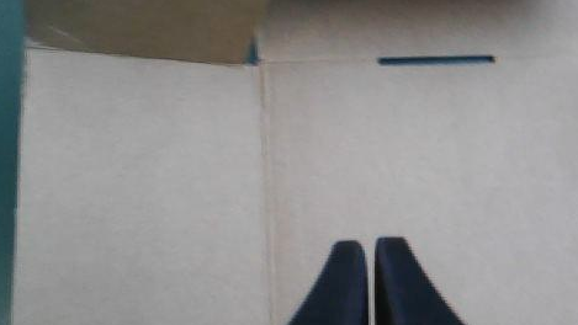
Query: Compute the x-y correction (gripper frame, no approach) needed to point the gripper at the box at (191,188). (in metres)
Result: left: 0.082, down: 0.059
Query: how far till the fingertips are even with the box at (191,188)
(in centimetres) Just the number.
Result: 15.9
